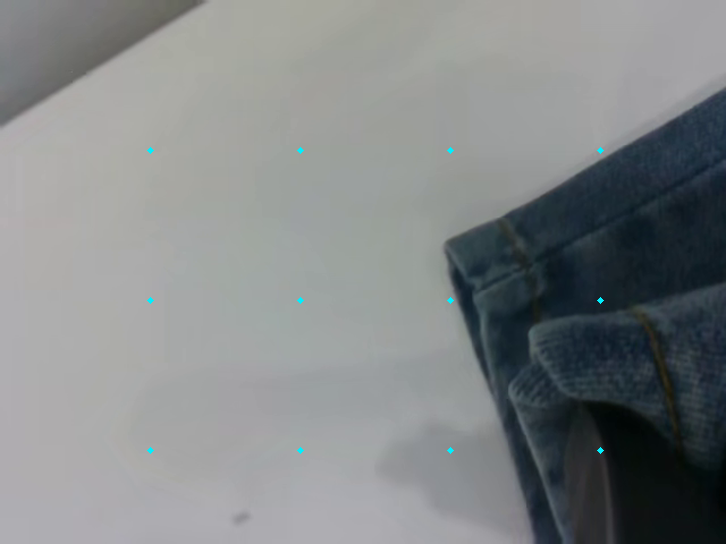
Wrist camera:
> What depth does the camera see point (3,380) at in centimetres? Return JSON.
{"value_cm": 20.3}
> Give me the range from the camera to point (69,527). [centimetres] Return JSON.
{"value_cm": 18.9}
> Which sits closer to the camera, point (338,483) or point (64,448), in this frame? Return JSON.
{"value": "point (338,483)"}
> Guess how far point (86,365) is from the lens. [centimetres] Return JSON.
{"value_cm": 19.5}
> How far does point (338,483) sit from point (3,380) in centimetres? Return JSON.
{"value_cm": 10.7}
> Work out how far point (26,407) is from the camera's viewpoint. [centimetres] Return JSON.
{"value_cm": 20.0}
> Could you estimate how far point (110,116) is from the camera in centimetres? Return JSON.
{"value_cm": 20.6}
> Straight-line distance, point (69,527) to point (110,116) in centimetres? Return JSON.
{"value_cm": 11.6}
